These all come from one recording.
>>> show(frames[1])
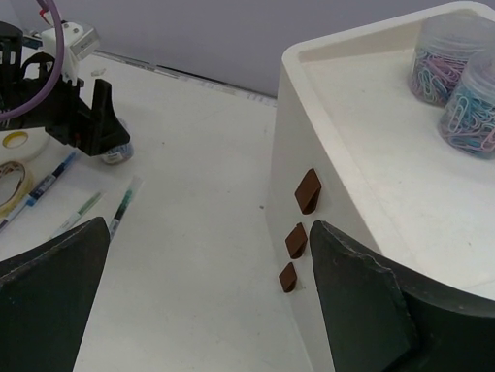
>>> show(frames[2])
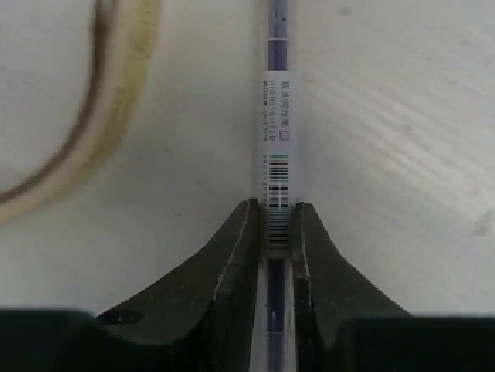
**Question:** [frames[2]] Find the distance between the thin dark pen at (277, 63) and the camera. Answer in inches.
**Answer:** 5.8

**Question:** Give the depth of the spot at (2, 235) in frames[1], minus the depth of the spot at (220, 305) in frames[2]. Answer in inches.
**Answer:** 16.8

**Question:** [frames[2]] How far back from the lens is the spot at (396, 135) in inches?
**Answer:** 5.7

